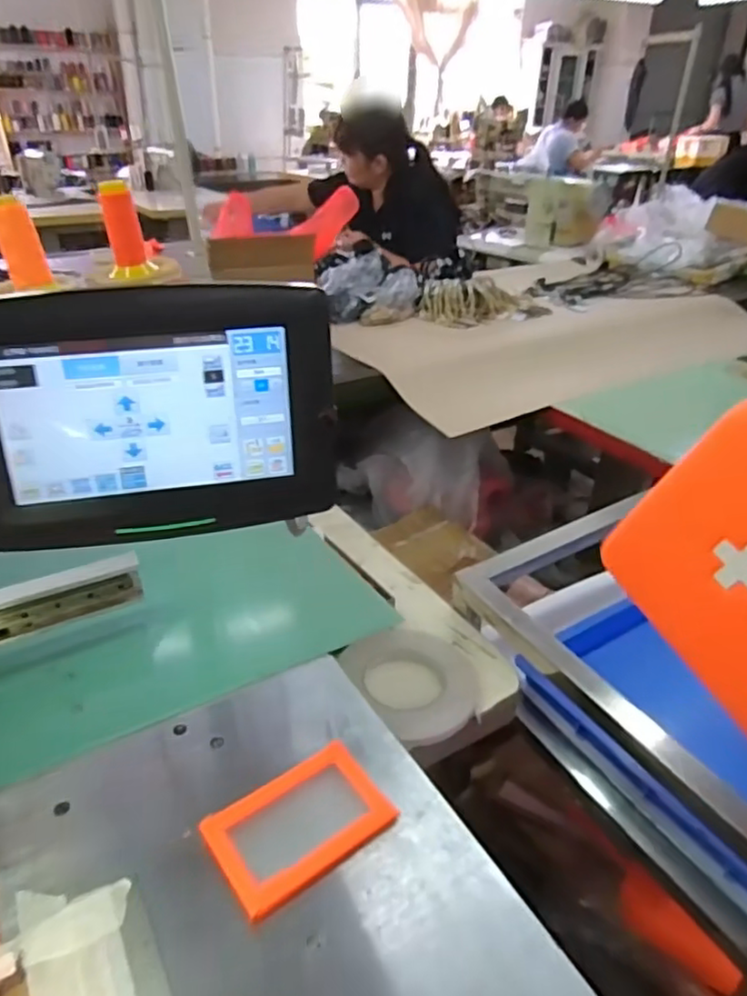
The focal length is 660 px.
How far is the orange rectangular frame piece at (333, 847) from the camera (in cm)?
40.3
